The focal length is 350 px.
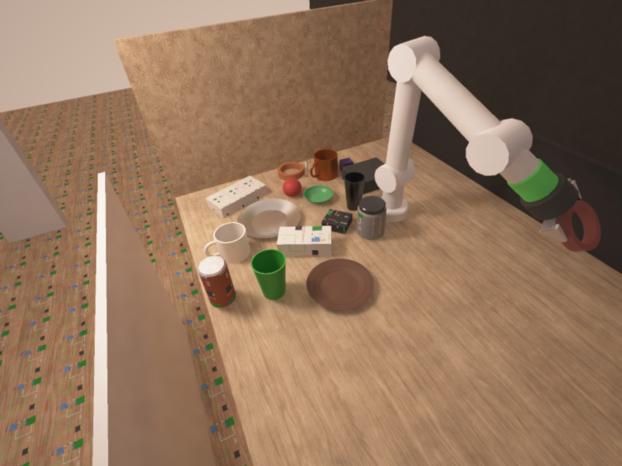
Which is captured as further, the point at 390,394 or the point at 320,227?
the point at 320,227

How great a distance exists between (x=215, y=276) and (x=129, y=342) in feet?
0.748

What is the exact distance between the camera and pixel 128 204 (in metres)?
2.503

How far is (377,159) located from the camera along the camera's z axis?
1.265 meters

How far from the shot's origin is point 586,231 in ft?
2.358

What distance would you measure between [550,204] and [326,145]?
105.1 centimetres

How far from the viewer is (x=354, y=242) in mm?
1011

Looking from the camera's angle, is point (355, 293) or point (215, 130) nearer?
point (355, 293)

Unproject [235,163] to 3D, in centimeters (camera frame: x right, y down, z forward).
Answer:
(-30.7, -28.5, 143.1)

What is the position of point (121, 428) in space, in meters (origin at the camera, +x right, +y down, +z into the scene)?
(-0.306, 0.316, 0.565)

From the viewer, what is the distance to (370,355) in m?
0.743

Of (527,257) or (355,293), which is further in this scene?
(527,257)

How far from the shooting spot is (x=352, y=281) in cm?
89.5

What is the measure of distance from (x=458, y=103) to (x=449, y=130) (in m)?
0.597

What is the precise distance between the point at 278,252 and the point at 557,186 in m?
0.586

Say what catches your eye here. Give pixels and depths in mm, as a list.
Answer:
- box (337, 220): 1045 mm
- cup (354, 189): 1060 mm

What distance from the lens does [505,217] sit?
1.053 meters

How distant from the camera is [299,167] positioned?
132.2 cm
